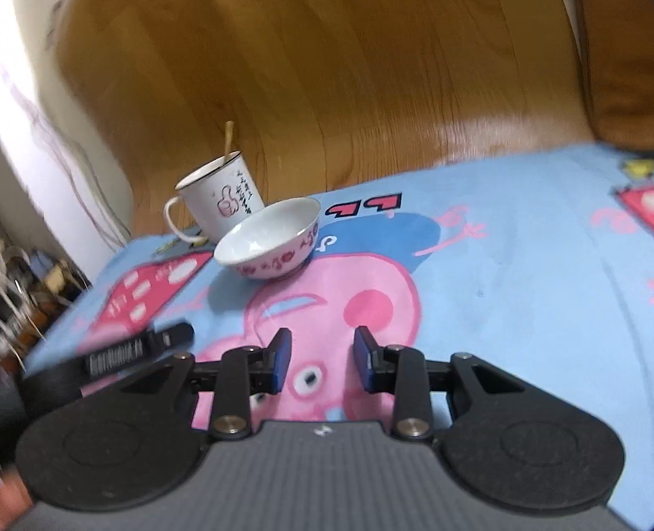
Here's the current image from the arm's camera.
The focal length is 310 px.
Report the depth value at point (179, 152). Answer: around 0.453m
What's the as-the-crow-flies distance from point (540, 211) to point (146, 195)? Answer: around 0.607m
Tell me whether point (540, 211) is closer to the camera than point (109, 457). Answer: no
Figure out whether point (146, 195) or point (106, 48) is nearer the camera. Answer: point (106, 48)
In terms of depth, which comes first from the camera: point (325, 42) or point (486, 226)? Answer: point (486, 226)
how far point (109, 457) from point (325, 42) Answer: around 0.404m
